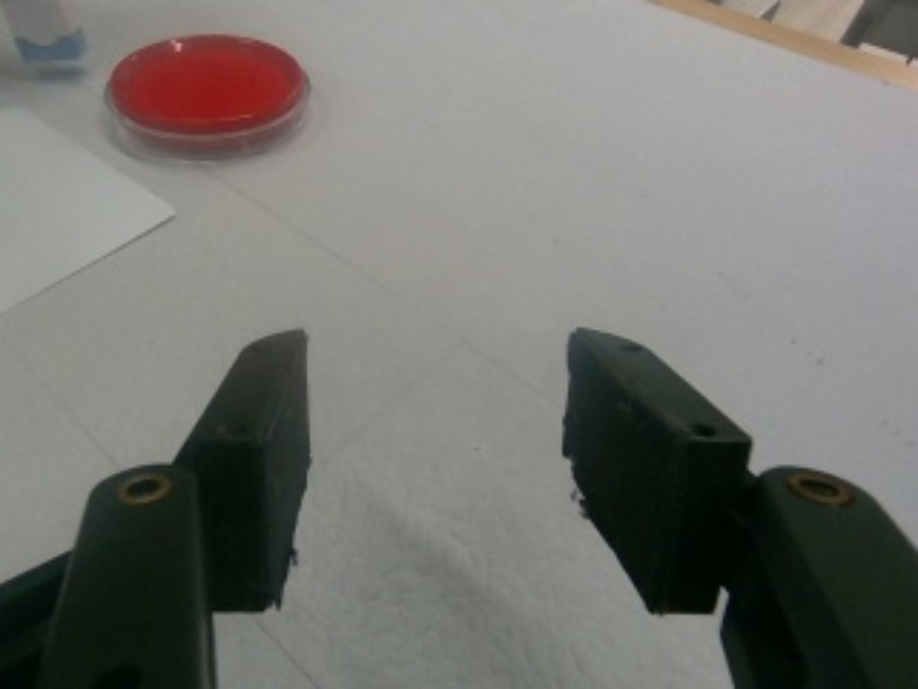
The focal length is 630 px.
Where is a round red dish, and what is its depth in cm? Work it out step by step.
Position in the image: (205, 93)
Endpoints: (107, 96), (305, 96)
Span in the image = 305 - 107 = 198 px
True span ≈ 7.5 cm
Depth = focal length × true span / span in the image = 630 × 7.5 / 198 = 23.9 cm
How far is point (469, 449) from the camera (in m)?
0.16
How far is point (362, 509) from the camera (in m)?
0.14
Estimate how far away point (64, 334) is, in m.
0.18
